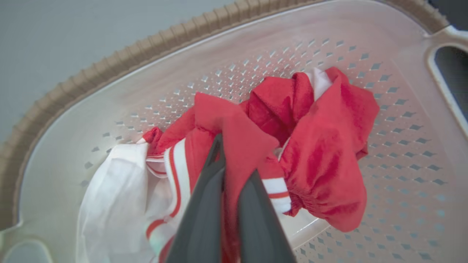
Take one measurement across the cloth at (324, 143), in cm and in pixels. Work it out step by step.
Actual size ≈ 13.9 cm
Endpoints: (296, 74), (358, 223)
Size in the image = √((358 - 296)² + (223 - 74)²) = 161 px
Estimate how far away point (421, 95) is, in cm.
13.2
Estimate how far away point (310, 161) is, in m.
0.13
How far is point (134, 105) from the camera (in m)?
0.12
